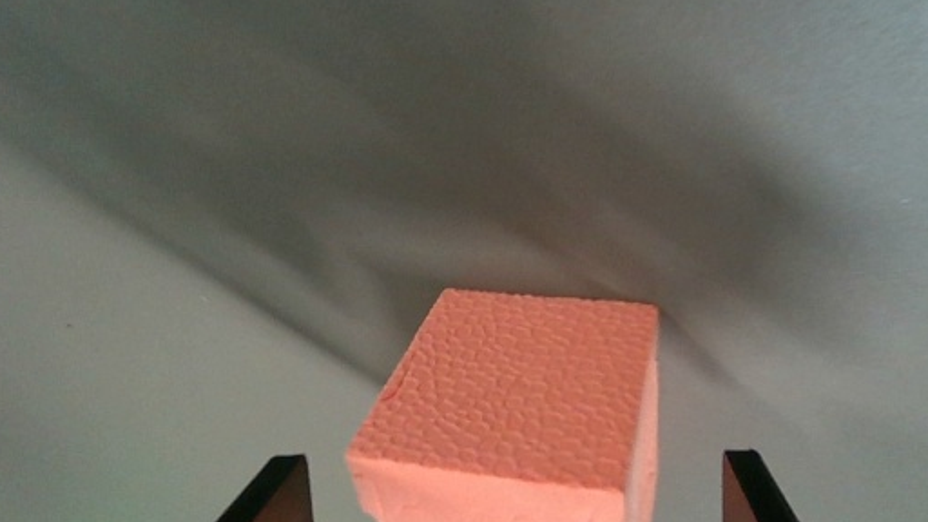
Q1. Give me the depth of the orange block at pixel (x=515, y=473). [centimetres] Number only.
A1. 13.1

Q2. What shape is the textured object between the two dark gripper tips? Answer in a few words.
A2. A cube-like block

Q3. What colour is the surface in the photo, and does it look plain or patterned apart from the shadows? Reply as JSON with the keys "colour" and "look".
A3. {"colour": "grey", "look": "plain"}

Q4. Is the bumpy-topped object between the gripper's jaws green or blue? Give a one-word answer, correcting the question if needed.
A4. Orange

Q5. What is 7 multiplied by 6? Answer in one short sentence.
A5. 7 multiplied by 6 is 42.

